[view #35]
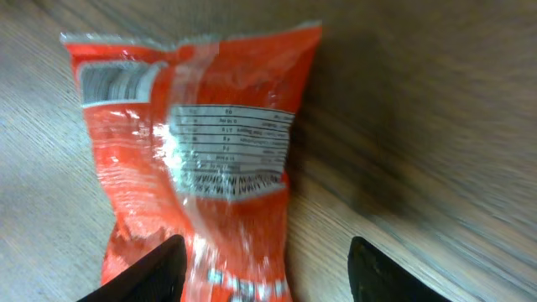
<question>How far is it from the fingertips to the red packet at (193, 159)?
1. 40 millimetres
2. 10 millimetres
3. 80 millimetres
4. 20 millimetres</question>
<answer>1</answer>
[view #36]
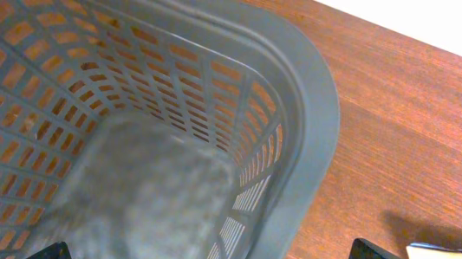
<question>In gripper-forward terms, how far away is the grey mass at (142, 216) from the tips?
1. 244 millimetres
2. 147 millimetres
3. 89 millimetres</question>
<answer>1</answer>
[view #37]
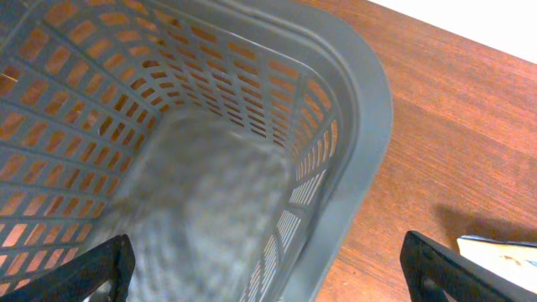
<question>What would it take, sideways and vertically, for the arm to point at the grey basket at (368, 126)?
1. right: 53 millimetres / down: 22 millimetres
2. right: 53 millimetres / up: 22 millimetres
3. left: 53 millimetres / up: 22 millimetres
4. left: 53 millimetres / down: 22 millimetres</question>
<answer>2</answer>
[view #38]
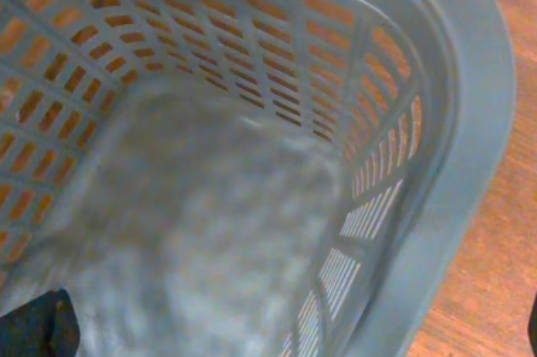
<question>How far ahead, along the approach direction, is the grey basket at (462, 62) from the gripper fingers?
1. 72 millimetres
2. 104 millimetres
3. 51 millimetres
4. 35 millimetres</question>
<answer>1</answer>
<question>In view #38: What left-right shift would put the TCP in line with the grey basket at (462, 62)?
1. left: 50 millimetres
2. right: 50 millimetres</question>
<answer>2</answer>
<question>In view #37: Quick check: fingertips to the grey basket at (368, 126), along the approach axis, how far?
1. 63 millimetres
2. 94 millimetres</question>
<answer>1</answer>
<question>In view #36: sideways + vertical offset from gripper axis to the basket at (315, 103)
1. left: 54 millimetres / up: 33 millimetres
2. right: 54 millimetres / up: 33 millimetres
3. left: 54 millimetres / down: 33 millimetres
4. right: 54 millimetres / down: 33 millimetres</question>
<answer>2</answer>
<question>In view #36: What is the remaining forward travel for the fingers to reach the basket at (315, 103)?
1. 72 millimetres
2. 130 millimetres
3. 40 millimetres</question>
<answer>1</answer>
